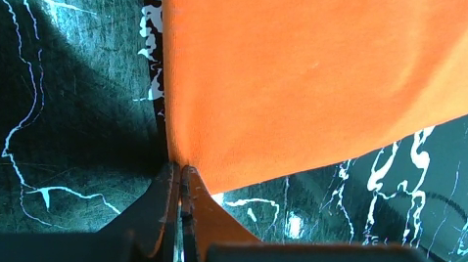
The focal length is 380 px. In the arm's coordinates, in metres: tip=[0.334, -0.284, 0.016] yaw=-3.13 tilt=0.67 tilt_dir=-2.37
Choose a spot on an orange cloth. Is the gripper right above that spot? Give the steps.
Orange cloth: pixel (332, 16)
Where the gripper would land: (181, 176)
Error right in the image ≈ 0.067 m
Error up in the image ≈ 0.058 m
Image right, in the arm's axes = (cos(yaw), sin(yaw)) = (cos(-3.13), sin(-3.13)) = (-1.000, -0.012)
Image up, in the arm's axes = (-sin(yaw), cos(yaw)) = (0.012, -1.000)
Move = error right · image right + error up · image up = 0.067 · (-1.000, -0.012) + 0.058 · (0.012, -1.000) = (-0.066, -0.059) m
Target = tip + move = (0.334, -0.284) + (-0.066, -0.059) = (0.268, -0.343) m
Length of the move = √((-0.066)² + (-0.059)²) = 0.089 m
Lined up (within 0.02 m)? 0.089 ≥ 0.02, so no
